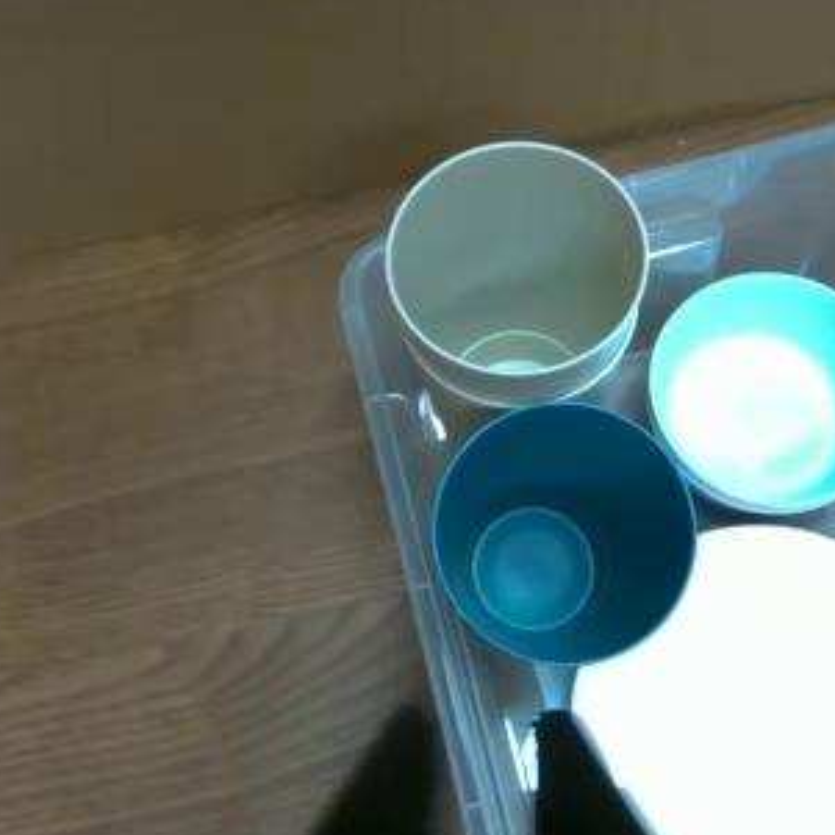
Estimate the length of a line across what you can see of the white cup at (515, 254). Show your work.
True span ≈ 9.3 cm
Endpoints: (498, 146), (540, 400)
Apparent span = √((540 - 498)² + (400 - 146)²) = 257 px
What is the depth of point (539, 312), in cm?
43.8
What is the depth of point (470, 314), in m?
0.417
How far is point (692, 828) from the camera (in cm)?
41.5
